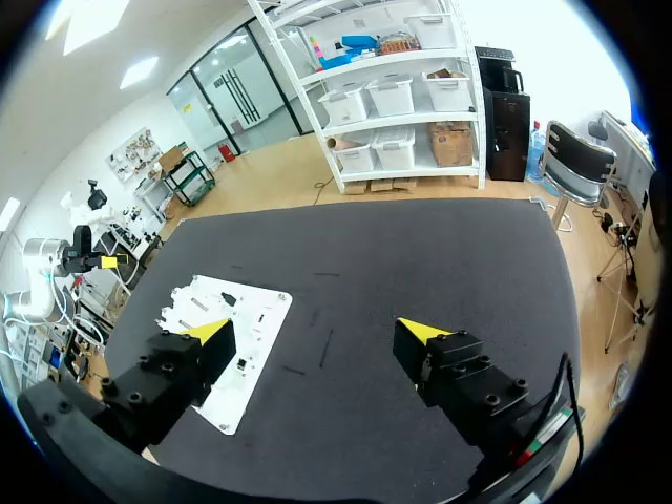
the surface at 218,124 distance from viewpoint	3.13 meters
camera-to-surface at 361,71 distance	1.21 meters
lens-to-surface at 336,399 distance	0.23 meters
measured depth of the surface at 234,205	2.28 meters
measured depth of the surface at 407,142	1.21 meters
depth at the surface at 476,275	0.26 meters
